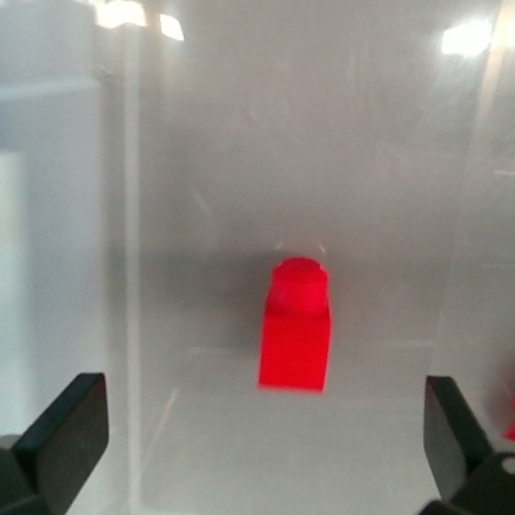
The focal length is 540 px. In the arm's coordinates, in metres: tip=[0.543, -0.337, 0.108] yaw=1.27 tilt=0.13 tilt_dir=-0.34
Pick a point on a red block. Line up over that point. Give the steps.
Red block: at (297, 337)
Going straight down, the gripper lands at: (277, 301)
Error right in the image ≈ 0.009 m
Error up in the image ≈ -0.014 m
Image right, in the arm's axes = (cos(yaw), sin(yaw)) = (cos(1.27), sin(1.27)) = (0.296, 0.955)
Image up, in the arm's axes = (-sin(yaw), cos(yaw)) = (-0.955, 0.296)
Move = error right × image right + error up × image up = 0.009 × (0.296, 0.955) + (-0.014) × (-0.955, 0.296) = (0.016, 0.004) m
New position = tip + move = (0.543, -0.337) + (0.016, 0.004) = (0.559, -0.333) m
Distance to move = √(0.016² + 0.004²) = 0.016 m
Lined up already (within 0.02 m)? 0.016 < 0.02, so yes
